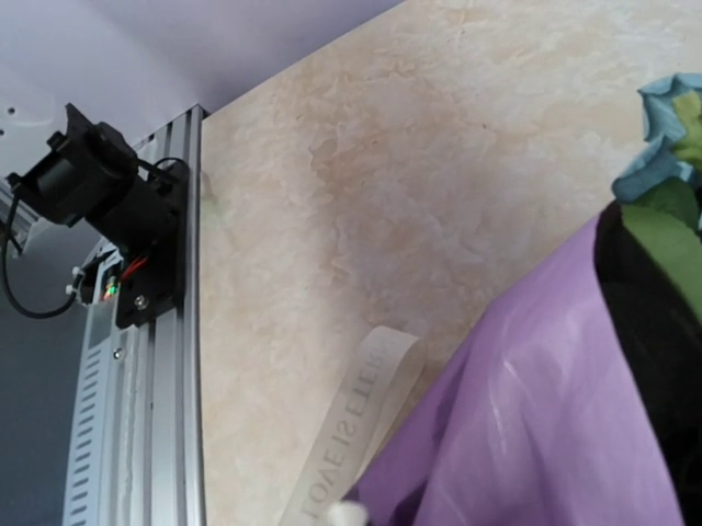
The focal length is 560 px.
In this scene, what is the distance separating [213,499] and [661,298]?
27.1 cm

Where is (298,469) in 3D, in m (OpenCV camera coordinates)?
(-0.026, 0.116, 0.302)

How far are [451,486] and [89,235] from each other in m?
0.546

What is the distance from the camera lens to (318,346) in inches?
13.69

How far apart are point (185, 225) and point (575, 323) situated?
1.377ft

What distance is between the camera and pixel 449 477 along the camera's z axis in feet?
0.529

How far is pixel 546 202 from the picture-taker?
0.328m

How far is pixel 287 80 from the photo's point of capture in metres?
0.584

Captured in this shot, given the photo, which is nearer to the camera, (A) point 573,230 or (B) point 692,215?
(B) point 692,215

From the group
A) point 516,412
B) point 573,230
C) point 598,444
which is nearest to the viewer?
point 598,444

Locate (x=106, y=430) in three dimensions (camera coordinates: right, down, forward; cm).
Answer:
(-17.9, 12.5, 39.2)

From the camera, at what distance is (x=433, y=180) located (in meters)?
0.386

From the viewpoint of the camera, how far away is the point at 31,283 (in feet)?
1.966

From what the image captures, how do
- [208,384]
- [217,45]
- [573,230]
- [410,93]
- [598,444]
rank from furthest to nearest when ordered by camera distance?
[217,45] → [410,93] → [208,384] → [573,230] → [598,444]

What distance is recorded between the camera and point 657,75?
342 mm

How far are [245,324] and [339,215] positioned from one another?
0.346 ft

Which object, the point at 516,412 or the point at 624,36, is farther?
the point at 624,36

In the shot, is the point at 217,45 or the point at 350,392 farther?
the point at 217,45

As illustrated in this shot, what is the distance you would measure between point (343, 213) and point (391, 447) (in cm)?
22.6

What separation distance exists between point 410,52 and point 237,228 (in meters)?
0.229

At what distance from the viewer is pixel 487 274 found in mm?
319

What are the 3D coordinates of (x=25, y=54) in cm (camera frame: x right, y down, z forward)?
(-37.2, -24.3, 57.5)

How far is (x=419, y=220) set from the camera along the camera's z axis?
1.214ft
